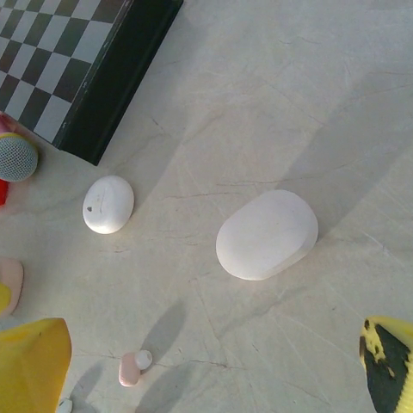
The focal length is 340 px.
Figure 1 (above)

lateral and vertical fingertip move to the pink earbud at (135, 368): 52 mm left, 127 mm down.
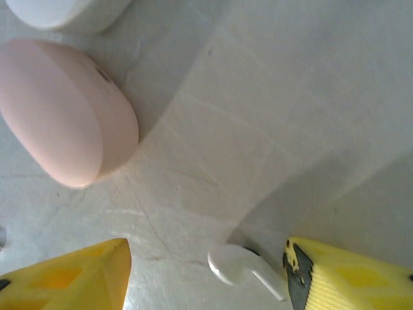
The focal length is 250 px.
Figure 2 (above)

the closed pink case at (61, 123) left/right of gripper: Left.
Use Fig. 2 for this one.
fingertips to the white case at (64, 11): 91 mm.
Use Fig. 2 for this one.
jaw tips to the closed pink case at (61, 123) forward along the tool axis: 13 mm.
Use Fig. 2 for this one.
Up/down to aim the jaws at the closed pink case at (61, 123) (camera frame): Up.
